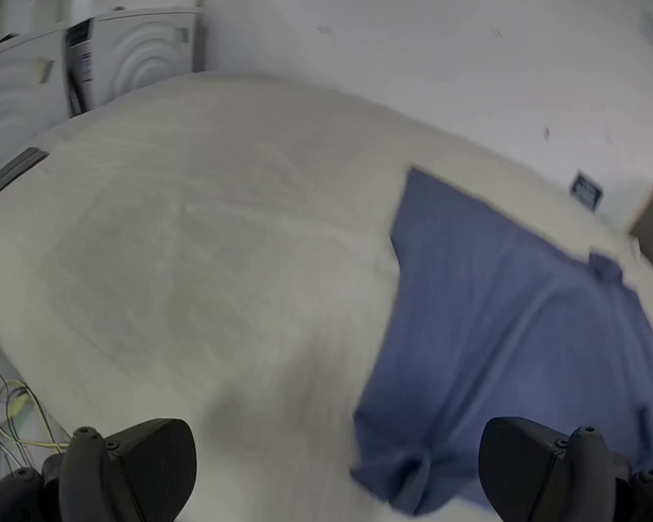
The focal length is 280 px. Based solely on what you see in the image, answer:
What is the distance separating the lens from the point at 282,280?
0.242m

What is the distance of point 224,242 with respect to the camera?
0.261 m

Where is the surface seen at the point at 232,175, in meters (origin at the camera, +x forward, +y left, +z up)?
(0.350, 0.125, 0.115)

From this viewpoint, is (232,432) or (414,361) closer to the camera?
(232,432)

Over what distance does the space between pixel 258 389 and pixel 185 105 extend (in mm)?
695

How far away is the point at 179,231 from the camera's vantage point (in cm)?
26.0

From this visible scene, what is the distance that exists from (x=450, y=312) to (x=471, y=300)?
0.037m

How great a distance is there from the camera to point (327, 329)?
8.53 inches

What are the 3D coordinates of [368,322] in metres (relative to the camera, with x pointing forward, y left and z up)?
(0.229, -0.035, -0.052)

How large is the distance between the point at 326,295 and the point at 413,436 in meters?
0.134

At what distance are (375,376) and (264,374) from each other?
0.272 feet

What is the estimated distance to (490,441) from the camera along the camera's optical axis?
0.238ft

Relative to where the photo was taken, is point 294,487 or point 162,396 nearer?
point 294,487

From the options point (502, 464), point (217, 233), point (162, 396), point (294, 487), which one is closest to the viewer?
point (502, 464)

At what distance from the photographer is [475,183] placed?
519 millimetres

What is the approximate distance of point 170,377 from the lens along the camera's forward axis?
16.5 cm

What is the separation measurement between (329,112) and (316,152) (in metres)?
0.284

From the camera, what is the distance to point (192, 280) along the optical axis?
0.224 metres

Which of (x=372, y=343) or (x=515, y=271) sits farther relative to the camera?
(x=515, y=271)

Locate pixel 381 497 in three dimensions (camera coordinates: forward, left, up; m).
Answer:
(0.135, -0.034, -0.153)

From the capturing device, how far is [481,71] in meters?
0.797

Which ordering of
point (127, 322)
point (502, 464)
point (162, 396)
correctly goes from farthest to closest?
1. point (127, 322)
2. point (162, 396)
3. point (502, 464)

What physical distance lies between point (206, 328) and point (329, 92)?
0.999 m
